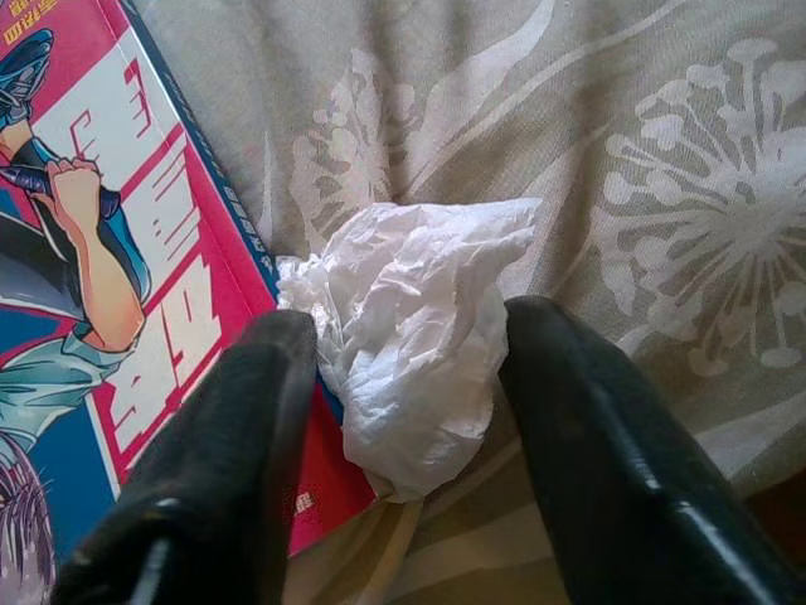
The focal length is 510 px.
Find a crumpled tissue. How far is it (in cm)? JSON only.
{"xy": [411, 328], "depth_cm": 9.4}
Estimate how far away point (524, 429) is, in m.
0.097
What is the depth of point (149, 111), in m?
0.142
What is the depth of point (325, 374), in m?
0.108
